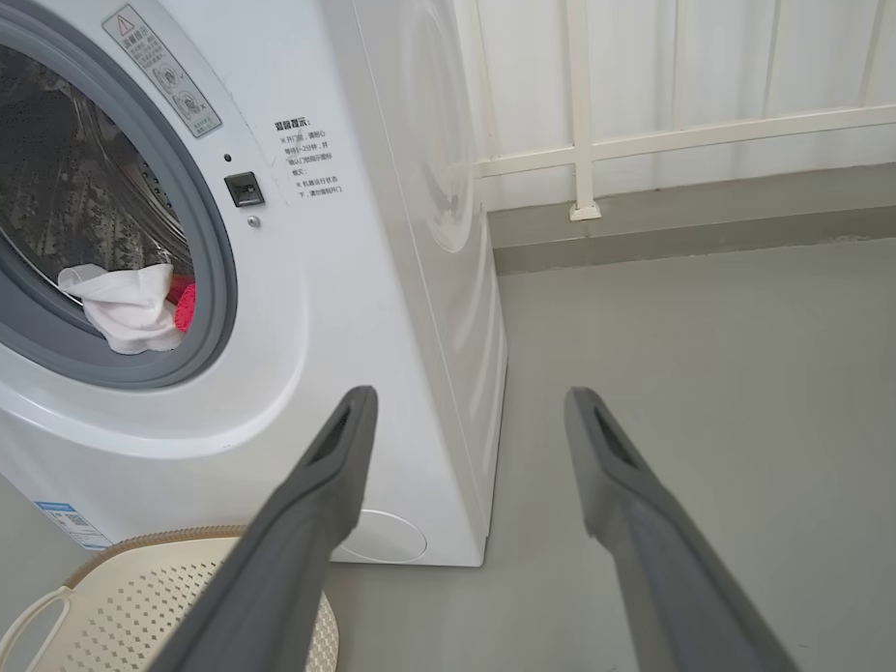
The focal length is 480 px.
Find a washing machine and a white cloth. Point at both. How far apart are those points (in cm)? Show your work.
Washing machine: at (205, 124), depth ≈ 30.7 cm
White cloth: at (128, 307), depth ≈ 50.4 cm
Offset in the image plane ≈ 20.9 cm
Depth offset = 50.4 − 30.7 = 19.7 cm
Total distance = √(offset in the image plane² + depth offset²) = √(20.9² + 19.7²) = 28.7 cm
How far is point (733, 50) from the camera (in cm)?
99.9
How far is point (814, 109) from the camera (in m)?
1.026
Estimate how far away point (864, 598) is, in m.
0.465
